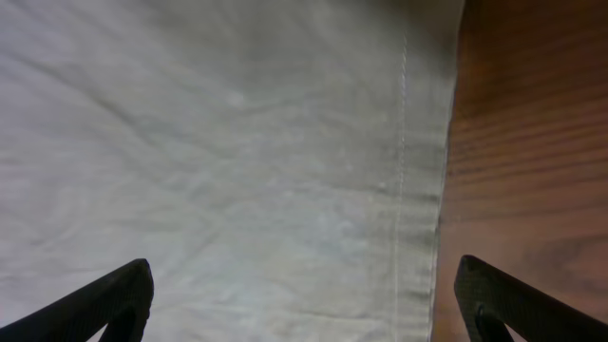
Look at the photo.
The distance from the fingertips to the khaki cloth at x=237, y=161 is 8 cm.
